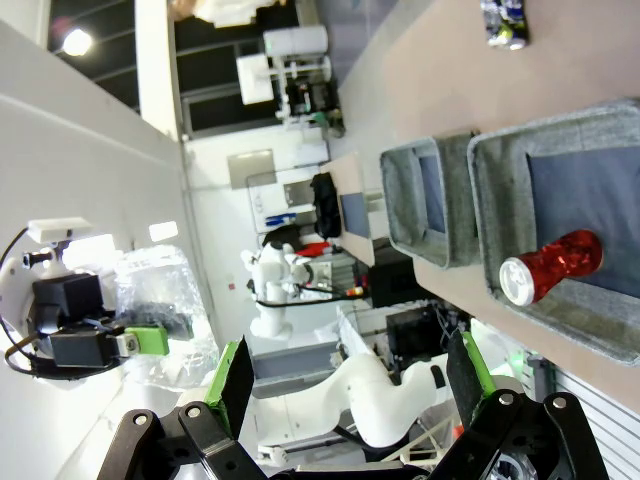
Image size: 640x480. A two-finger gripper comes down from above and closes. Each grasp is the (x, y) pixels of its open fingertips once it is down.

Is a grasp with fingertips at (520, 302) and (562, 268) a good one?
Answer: Yes

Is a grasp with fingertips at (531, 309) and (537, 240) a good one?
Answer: Yes

